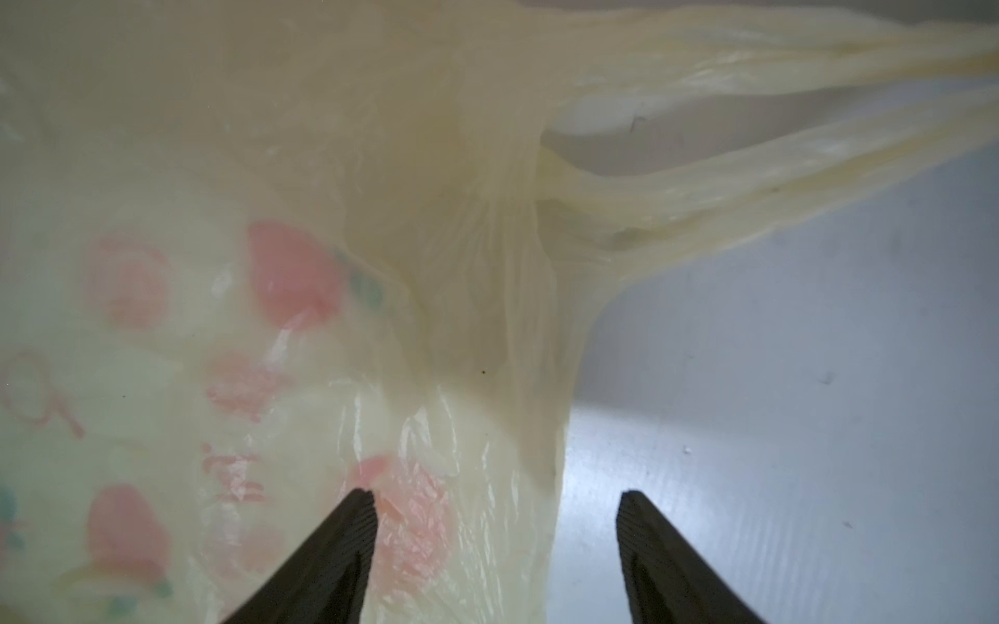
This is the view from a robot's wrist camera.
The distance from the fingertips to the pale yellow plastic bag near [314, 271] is 10 cm.
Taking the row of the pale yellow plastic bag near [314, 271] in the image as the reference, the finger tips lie below it.
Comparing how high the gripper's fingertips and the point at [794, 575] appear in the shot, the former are higher.
